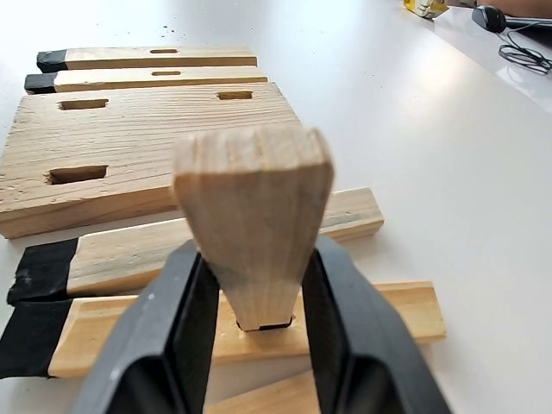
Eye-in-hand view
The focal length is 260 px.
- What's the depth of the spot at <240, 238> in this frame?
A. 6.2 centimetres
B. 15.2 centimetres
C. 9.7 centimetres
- A
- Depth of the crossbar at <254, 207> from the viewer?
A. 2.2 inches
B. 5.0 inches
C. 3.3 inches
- A
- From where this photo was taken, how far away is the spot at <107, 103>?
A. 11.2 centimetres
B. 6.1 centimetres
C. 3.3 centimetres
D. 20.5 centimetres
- D
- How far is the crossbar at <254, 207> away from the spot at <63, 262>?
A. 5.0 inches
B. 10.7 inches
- A
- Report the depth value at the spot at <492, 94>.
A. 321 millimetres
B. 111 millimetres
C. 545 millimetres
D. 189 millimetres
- A
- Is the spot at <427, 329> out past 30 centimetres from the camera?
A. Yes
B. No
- B
